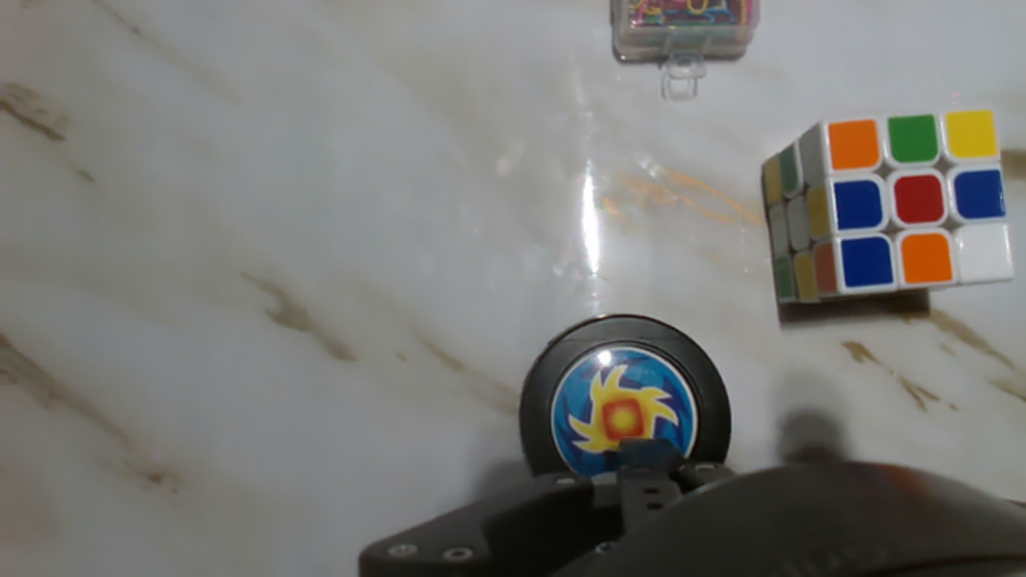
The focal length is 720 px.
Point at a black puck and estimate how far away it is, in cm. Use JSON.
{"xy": [626, 383], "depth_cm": 24.9}
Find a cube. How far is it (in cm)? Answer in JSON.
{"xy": [981, 239], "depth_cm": 22.2}
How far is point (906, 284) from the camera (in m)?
0.222
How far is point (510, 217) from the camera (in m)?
0.285
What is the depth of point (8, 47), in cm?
29.8
